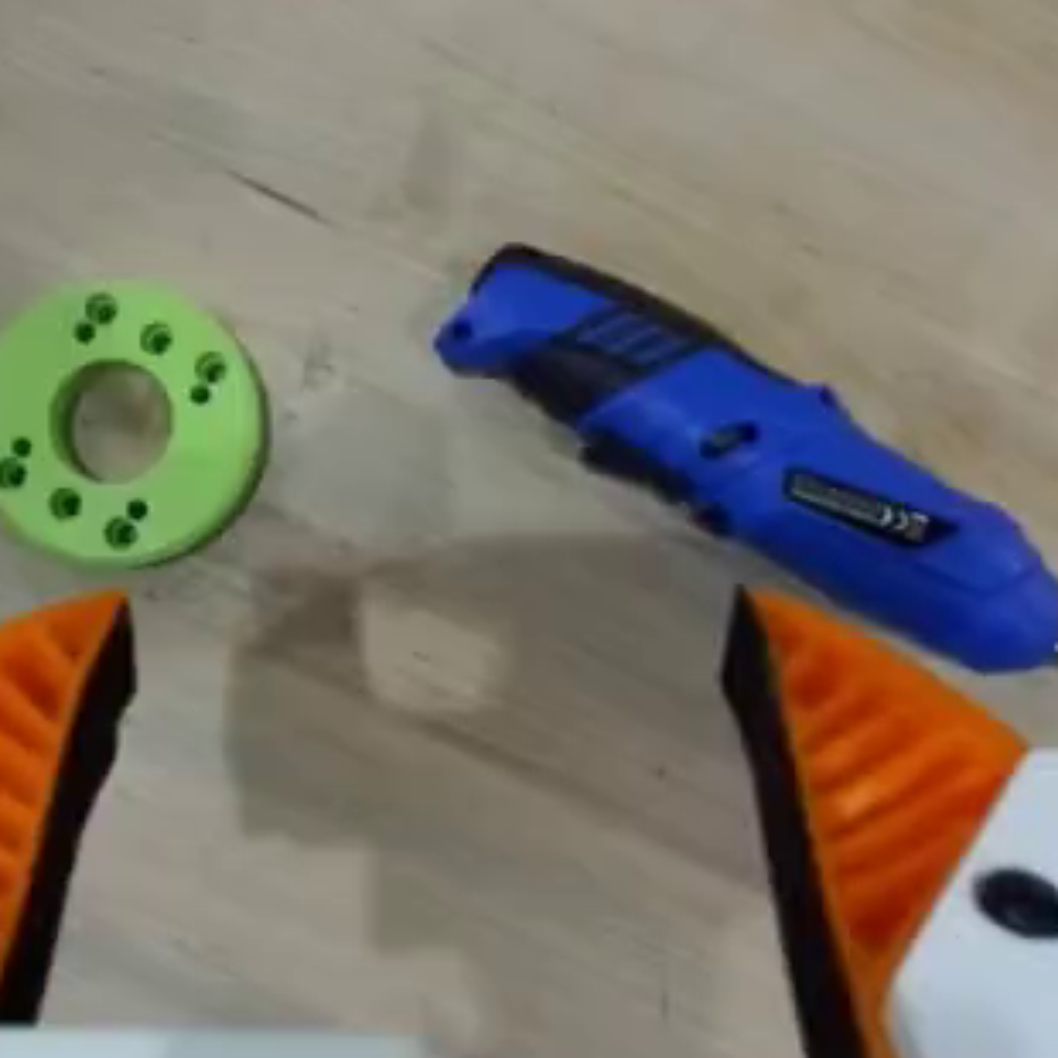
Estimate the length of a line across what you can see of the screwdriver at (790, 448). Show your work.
Real size ≈ 4.5 cm
Endpoints: (739, 541), (825, 386)
Size in the image = √((825 - 739)² + (541 - 386)²) = 177 px
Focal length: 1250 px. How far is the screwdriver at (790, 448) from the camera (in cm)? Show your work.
Distance from the camera = focal length · real size / size in the image = 1250 · 4.5 / 177 = 31.8 cm
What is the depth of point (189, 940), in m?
0.372
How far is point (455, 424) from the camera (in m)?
0.373
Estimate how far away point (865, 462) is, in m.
0.303
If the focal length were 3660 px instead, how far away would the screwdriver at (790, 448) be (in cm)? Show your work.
Distance from the camera = focal length · real size / size in the image = 3660 · 4.5 / 177 = 93.1 cm
